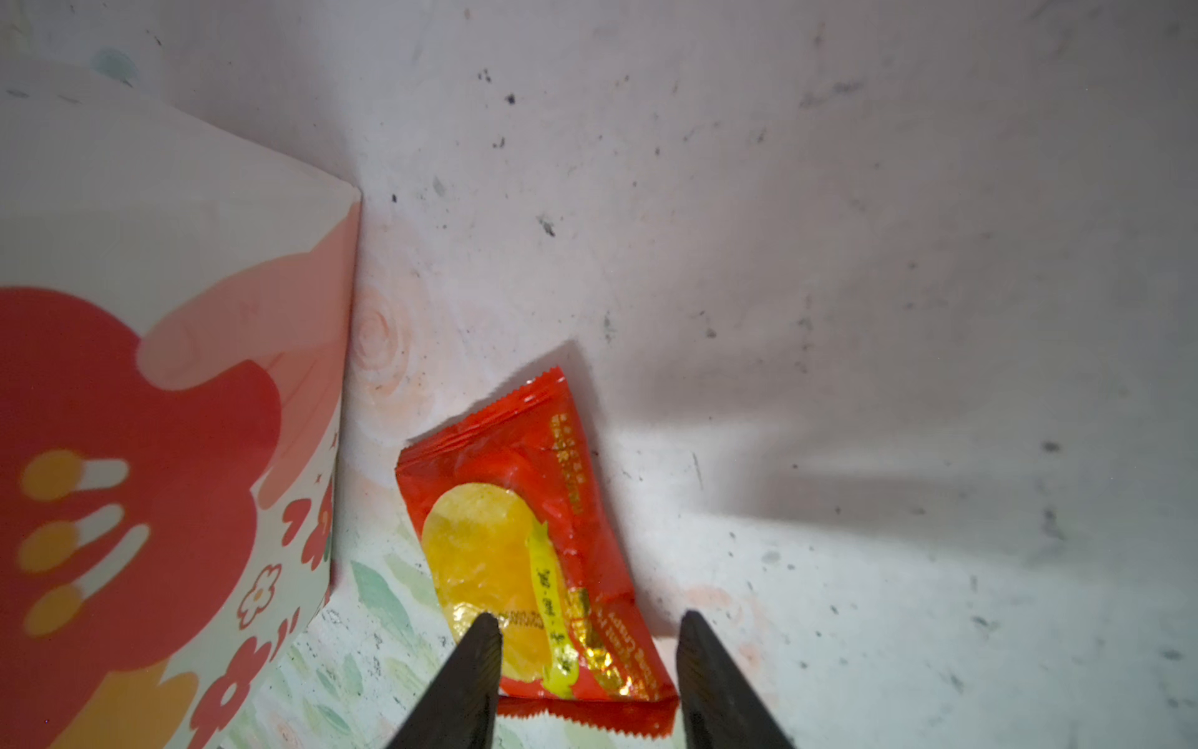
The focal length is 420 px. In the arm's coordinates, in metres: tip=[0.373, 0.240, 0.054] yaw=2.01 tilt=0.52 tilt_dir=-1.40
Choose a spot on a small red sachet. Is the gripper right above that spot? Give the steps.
Small red sachet: pixel (531, 538)
Going straight down, the gripper lands at: (646, 534)
Gap right in the image ≈ -0.030 m
Gap up in the image ≈ 0.000 m
Image right, in the arm's axes = (cos(yaw), sin(yaw)) = (cos(2.01), sin(2.01)) = (-0.425, 0.905)
Image up, in the arm's axes = (-sin(yaw), cos(yaw)) = (-0.905, -0.425)
Move = gap right × image right + gap up × image up = -0.030 × (-0.425, 0.905) + 0.000 × (-0.905, -0.425) = (0.013, -0.027) m
New position = tip + move = (0.373, 0.240) + (0.013, -0.027) = (0.386, 0.213) m
Distance to move = √(0.013² + (-0.027)²) = 0.030 m
Lined up (within 0.02 m)? 0.030 ≥ 0.02, so no
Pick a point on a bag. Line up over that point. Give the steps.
Bag: pixel (163, 389)
Going straight down, the gripper lands at: (646, 534)
Gap right in the image ≈ -0.089 m
Gap up in the image ≈ 0.050 m
Image right, in the arm's axes = (cos(yaw), sin(yaw)) = (cos(2.01), sin(2.01)) = (-0.425, 0.905)
Image up, in the arm's axes = (-sin(yaw), cos(yaw)) = (-0.905, -0.425)
Move = gap right × image right + gap up × image up = -0.089 × (-0.425, 0.905) + 0.050 × (-0.905, -0.425) = (-0.007, -0.102) m
New position = tip + move = (0.373, 0.240) + (-0.007, -0.102) = (0.366, 0.138) m
Distance to move = √((-0.007)² + (-0.102)²) = 0.102 m
Lined up already (within 0.02 m)? 0.102 ≥ 0.02, so no
